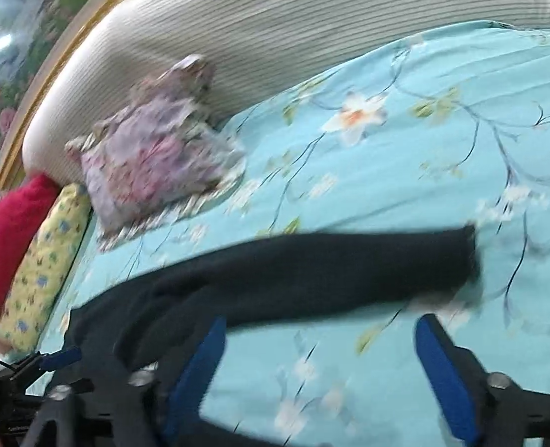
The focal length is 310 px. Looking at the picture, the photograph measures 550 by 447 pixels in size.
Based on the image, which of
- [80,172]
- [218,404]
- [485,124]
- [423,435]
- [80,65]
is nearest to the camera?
[423,435]

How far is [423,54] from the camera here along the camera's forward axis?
37.2 centimetres

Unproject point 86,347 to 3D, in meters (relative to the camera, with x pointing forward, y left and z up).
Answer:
(0.438, 0.340, -0.209)

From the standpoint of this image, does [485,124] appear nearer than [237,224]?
Yes

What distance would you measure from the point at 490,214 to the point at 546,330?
0.105m

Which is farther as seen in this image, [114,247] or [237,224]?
[114,247]

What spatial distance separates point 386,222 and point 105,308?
48.0 centimetres

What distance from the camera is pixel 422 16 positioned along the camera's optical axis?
14.87 inches

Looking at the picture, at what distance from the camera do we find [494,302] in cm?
16.4

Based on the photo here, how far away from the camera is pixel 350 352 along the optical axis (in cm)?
20.7

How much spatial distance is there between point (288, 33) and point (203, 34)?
15.4cm

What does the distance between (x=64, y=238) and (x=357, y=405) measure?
0.853 meters

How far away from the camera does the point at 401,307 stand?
209 mm

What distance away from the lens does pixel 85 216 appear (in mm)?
789

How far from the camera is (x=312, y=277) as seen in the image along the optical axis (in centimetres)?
25.4

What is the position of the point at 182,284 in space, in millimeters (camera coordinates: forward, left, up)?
(369, 118, -74)

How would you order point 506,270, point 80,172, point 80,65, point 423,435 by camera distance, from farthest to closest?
point 80,172 → point 80,65 → point 506,270 → point 423,435

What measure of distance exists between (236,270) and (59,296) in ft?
2.237

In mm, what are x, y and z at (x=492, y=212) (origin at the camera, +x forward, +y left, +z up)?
(200, -170, 10)

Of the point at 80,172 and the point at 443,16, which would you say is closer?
the point at 443,16

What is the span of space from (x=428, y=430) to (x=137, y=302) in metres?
0.414

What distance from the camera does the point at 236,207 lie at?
448 millimetres

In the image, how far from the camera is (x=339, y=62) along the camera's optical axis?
0.462 m
